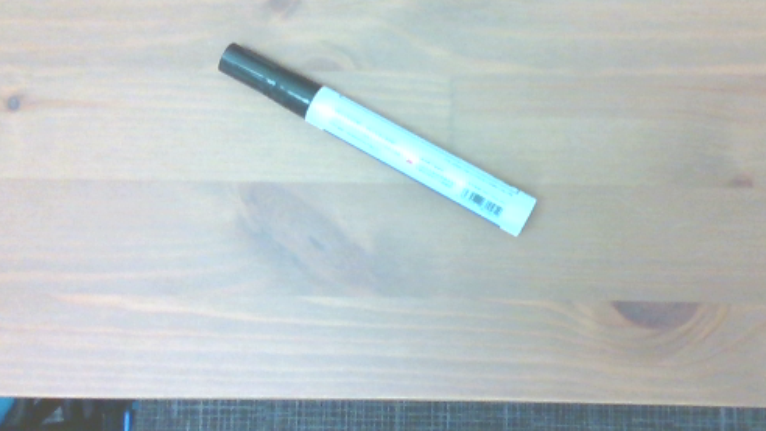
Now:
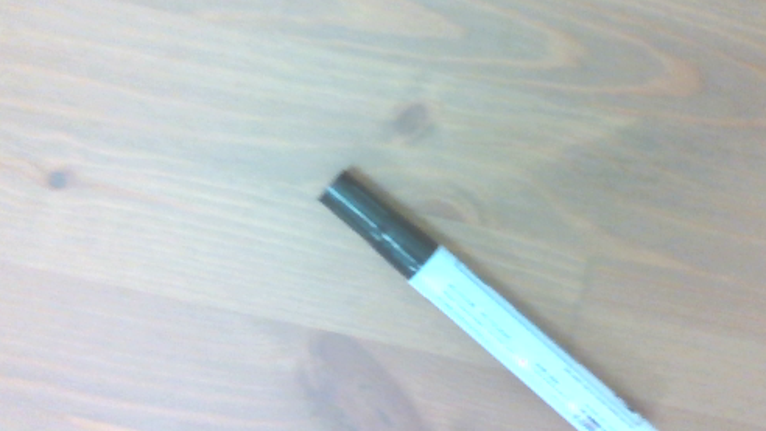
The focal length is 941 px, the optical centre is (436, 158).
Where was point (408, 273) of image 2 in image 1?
[302, 110]
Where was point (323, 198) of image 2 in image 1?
[219, 65]
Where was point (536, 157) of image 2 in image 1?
[388, 7]
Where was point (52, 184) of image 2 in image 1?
[9, 107]
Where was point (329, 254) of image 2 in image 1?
[240, 120]
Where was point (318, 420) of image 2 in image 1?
[261, 257]
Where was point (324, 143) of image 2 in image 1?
[218, 33]
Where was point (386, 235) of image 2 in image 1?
[279, 84]
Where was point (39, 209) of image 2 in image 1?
out of view
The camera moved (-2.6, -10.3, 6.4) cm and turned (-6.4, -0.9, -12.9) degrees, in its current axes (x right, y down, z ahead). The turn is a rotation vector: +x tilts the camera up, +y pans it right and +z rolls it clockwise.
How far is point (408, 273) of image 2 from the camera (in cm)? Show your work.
Match in image 1: (302, 110)
Lens distortion: small
Corrected for the turn = (302, 110) rotated by (6.4, 0.9, 12.9) degrees = (341, -23)
Disparity in y = -23 − 273 = -296 px
Pixels from centre = -23 − 158 = -181 px
Depth = (focal length × move down − pixels from centre × move ahead) ÷ disparity = (941 × (-10.3) − (-181) × 6.4) ÷ (-296) = (-9692.3 − (-1158.4)) ÷ (-296) = -8533.9 ÷ (-296) = 28.8 cm
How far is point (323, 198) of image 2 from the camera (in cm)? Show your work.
Match in image 1: (219, 65)
Lens distortion: small
Corrected for the turn = (219, 65) rotated by (6.4, 0.9, 12.9) degrees = (269, -87)
Disparity in y = -87 − 198 = -285 px
Pixels from centre = -87 − 158 = -245 px
Depth = (focal length × move down − pixels from centre × move ahead) ÷ disparity = (941 × (-10.3) − (-245) × 6.4) ÷ (-285) = (-9692.3 − (-1568)) ÷ (-285) = -8124.3 ÷ (-285) = 28.5 cm
